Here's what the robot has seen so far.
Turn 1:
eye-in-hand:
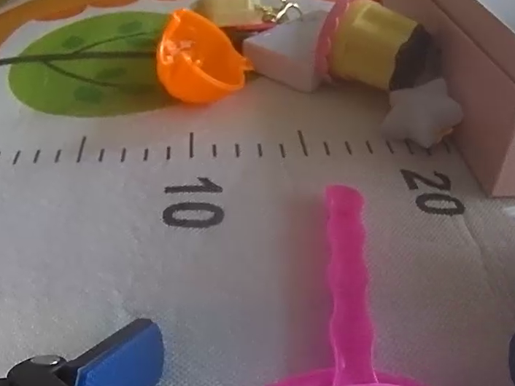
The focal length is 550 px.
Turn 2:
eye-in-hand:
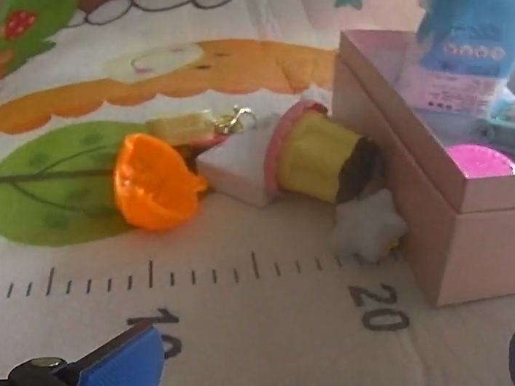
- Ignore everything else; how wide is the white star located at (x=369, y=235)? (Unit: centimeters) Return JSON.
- {"value_cm": 3.8}
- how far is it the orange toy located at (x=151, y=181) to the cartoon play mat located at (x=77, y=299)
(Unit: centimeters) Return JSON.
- {"value_cm": 7.8}
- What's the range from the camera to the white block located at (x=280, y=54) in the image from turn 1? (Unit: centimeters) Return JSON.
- {"value_cm": 28.3}
